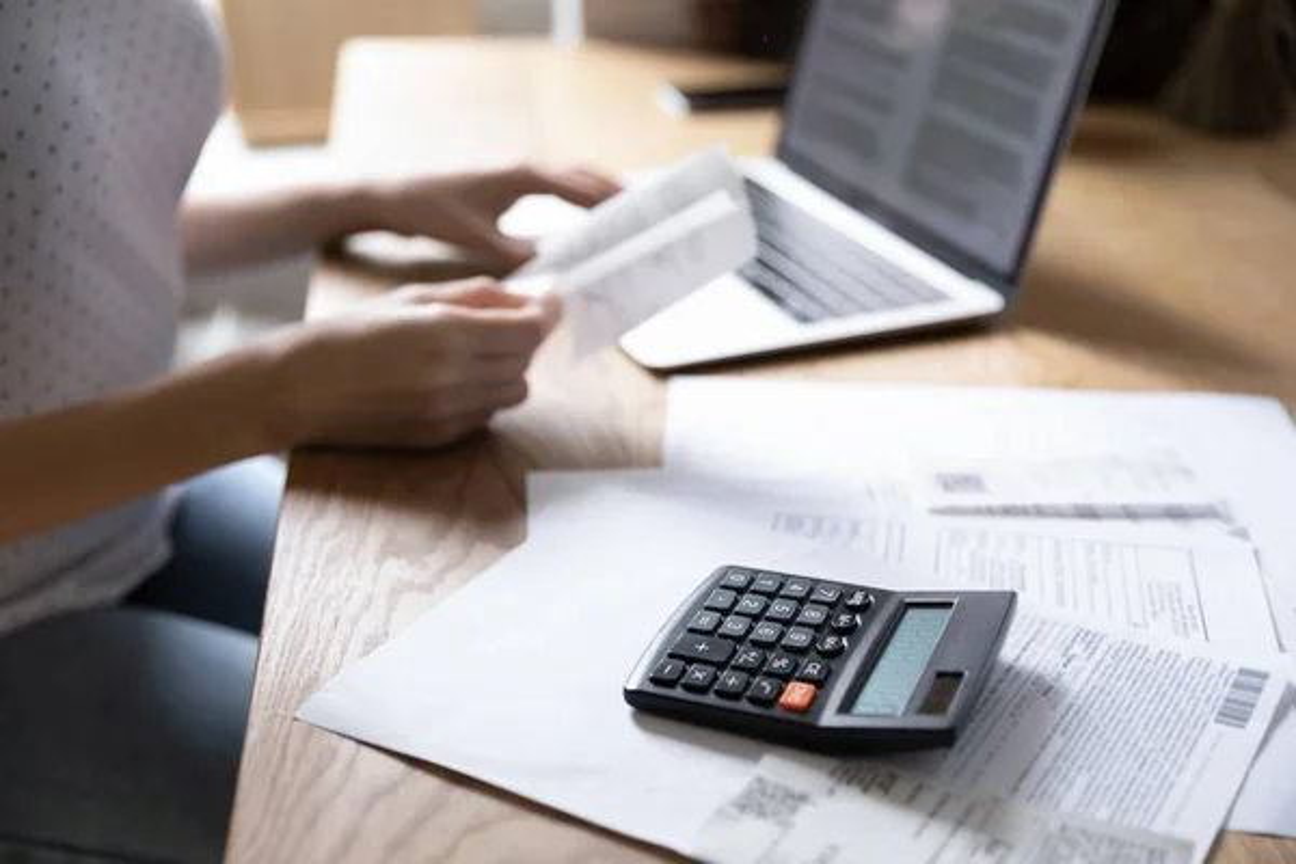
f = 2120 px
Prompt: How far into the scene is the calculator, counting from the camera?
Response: The camera sees the calculator at a depth of 32.8 in.

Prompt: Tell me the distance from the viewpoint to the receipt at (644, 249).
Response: The camera is separated from the receipt at (644, 249) by 41.8 in.

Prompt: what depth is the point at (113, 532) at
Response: The camera sees the point at (113, 532) at a depth of 45.6 in.

